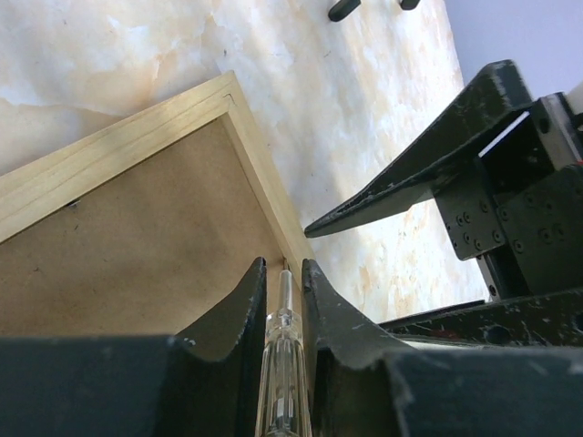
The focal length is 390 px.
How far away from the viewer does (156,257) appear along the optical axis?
0.152 metres

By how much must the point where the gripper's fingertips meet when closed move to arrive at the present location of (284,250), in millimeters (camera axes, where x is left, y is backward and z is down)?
(2, -62, -2)

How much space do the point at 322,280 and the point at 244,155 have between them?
8.9cm

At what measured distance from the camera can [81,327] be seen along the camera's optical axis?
0.128 metres

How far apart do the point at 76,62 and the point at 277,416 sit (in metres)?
0.136

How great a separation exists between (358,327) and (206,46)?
15.9 centimetres

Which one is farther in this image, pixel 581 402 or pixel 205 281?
pixel 205 281

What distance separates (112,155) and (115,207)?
0.061 feet

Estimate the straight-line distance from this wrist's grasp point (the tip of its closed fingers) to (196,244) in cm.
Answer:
4.4

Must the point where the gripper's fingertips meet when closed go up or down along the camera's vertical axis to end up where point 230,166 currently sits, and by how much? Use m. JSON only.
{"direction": "up", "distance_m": 0.044}

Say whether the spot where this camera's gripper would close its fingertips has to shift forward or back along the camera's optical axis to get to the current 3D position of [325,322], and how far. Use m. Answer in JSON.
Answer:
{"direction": "back", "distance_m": 0.059}

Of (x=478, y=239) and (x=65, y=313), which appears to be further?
(x=478, y=239)

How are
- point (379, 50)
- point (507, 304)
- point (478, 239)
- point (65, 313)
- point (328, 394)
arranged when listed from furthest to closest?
1. point (379, 50)
2. point (478, 239)
3. point (507, 304)
4. point (65, 313)
5. point (328, 394)

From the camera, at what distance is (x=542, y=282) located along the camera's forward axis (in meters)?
0.155

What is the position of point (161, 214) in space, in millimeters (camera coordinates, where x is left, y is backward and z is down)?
(52, -155, -2)

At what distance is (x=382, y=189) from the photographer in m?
0.189

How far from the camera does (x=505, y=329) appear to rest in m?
0.151

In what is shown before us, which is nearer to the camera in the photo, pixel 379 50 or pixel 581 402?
pixel 581 402

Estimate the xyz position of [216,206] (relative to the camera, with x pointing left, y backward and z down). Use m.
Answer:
(0.034, -0.178, -0.006)

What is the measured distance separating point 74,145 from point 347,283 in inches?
7.87

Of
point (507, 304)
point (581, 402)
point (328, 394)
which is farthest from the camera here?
point (507, 304)

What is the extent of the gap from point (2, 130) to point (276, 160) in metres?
0.134

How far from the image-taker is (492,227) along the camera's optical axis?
17.8 cm

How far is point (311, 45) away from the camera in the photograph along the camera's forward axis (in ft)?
0.874

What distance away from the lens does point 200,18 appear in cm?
18.9

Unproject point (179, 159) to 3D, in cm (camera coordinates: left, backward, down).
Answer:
(4.7, -16.4, -2.5)

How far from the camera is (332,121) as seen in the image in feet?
0.915
